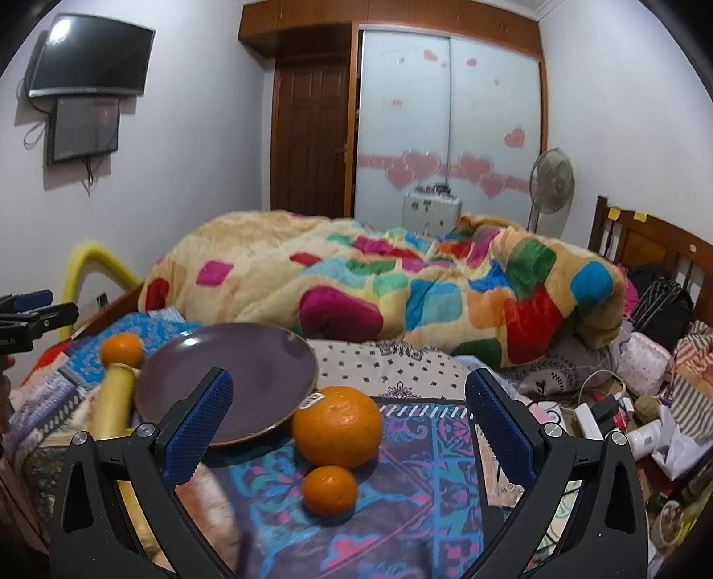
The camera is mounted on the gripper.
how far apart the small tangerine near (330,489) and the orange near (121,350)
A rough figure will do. about 26 centimetres
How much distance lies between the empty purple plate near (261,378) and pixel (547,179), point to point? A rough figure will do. about 176 centimetres
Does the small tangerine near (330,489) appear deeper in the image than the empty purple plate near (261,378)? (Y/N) N
